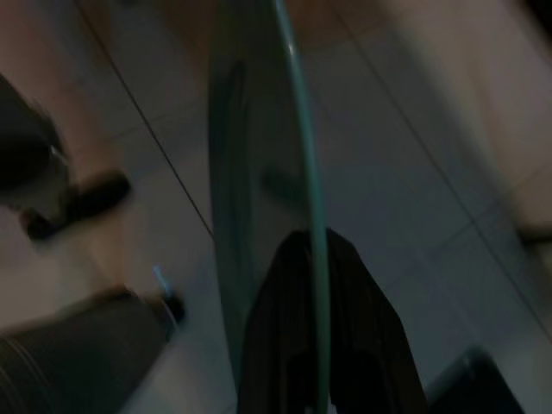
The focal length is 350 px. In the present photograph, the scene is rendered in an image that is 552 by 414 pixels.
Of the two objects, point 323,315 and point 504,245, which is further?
point 504,245

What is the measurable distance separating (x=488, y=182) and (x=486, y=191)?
0.090 feet

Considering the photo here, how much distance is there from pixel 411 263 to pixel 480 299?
19.9cm

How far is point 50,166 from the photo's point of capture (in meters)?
0.361

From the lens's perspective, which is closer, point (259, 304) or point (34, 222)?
point (259, 304)

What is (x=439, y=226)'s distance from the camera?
87.9 cm

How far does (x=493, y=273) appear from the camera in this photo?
0.873 metres

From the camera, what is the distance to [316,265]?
7.4cm

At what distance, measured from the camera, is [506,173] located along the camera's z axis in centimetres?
94.8

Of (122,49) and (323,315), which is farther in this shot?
(122,49)

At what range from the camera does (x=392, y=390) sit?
0.205 ft

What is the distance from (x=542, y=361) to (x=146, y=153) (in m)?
1.068

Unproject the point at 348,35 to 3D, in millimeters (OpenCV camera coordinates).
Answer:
(202, -457, 959)

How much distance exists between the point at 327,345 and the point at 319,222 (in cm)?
2.5

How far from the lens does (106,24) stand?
2.862 ft

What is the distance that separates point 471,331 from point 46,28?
1.267m

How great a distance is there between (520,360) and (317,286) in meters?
1.046

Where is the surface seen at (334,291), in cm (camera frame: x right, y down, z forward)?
(1.3, 1.9, 7.5)

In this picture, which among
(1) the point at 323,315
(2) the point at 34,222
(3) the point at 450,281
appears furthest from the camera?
(3) the point at 450,281

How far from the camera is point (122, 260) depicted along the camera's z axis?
668 millimetres

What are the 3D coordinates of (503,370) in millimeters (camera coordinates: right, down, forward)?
(547, 404, 831)

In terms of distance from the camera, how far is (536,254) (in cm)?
90.7

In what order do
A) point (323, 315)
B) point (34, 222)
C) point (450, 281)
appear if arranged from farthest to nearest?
point (450, 281)
point (34, 222)
point (323, 315)
